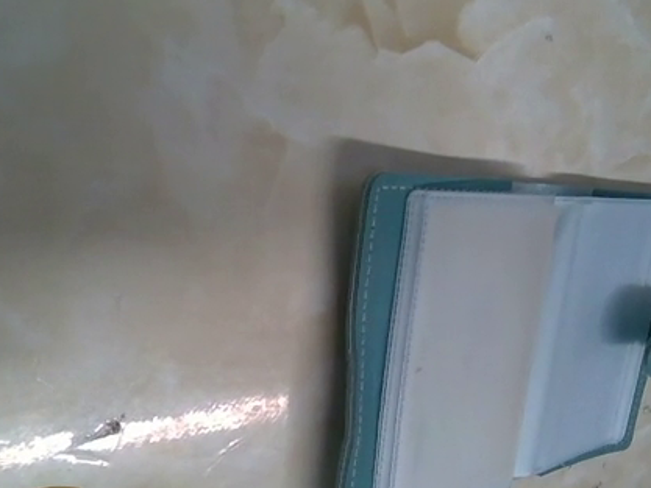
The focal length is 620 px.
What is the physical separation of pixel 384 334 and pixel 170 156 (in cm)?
6.8

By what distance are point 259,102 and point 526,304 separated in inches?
4.06

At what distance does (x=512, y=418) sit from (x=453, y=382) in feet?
0.118

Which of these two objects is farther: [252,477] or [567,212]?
[567,212]

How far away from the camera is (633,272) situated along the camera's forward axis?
8.81 inches

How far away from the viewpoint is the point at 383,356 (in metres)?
0.155

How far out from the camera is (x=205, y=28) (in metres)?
0.129

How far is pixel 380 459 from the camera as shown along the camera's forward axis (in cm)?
16.0

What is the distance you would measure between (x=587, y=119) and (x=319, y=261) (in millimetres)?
110

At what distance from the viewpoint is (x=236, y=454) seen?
150 millimetres

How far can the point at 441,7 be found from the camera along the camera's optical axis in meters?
0.164

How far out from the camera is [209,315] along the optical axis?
5.50 inches

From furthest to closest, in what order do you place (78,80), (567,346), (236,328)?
(567,346) > (236,328) > (78,80)

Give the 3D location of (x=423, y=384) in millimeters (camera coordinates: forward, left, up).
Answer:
(165, -27, -38)

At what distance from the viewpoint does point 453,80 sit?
6.71 inches

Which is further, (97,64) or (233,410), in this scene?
(233,410)

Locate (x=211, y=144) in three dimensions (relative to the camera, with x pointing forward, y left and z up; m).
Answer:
(0.133, 0.025, 0.021)

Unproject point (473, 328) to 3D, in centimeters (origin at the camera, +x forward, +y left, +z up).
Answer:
(17.6, -4.2, -2.4)

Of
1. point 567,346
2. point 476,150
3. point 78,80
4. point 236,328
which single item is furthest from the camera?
point 567,346

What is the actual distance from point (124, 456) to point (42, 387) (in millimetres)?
25

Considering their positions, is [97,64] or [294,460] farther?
[294,460]

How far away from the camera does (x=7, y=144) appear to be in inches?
4.35
